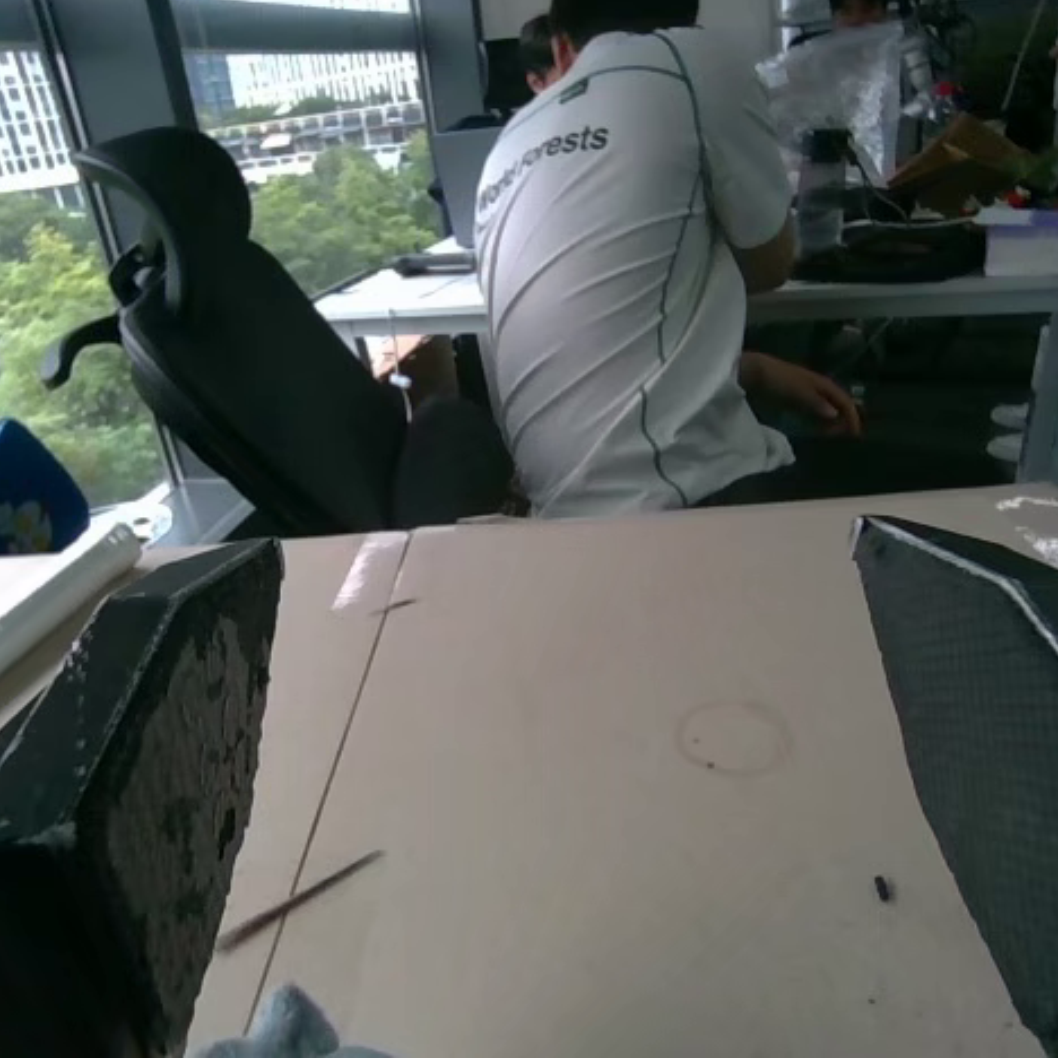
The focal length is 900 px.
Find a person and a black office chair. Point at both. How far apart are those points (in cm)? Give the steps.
Person: at (638, 243), depth ≈ 91.0 cm
Black office chair: at (252, 369), depth ≈ 91.4 cm
Offset across the image ≈ 41.5 cm
Depth offset = 91.4 - 91.0 = 0.4 cm
Straight-line distance = √(offset across the image² + depth offset²) = √(41.5² + 0.4²) = 41.5 cm
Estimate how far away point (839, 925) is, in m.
0.28
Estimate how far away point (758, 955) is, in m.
0.28
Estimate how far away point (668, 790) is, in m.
0.35
